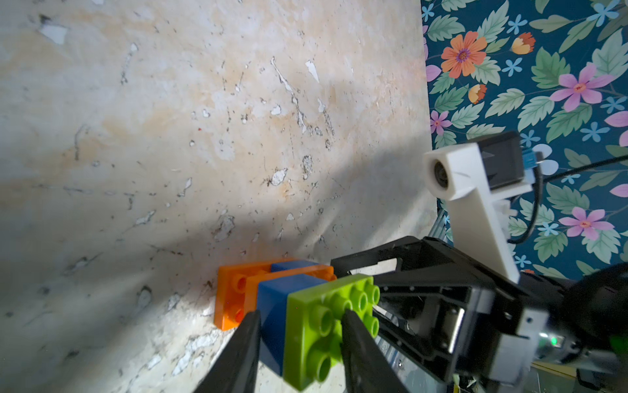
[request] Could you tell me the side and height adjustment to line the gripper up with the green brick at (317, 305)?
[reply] To center the green brick at (317, 305) on the tool axis, the gripper moves 0.005 m right and 0.017 m up.
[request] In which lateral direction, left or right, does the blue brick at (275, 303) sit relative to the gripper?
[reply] Relative to the end effector, the blue brick at (275, 303) falls on the left.
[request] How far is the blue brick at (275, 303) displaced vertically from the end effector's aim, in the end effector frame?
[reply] In the end effector frame, the vertical misalignment between the approach axis and the blue brick at (275, 303) is 0.014 m up.
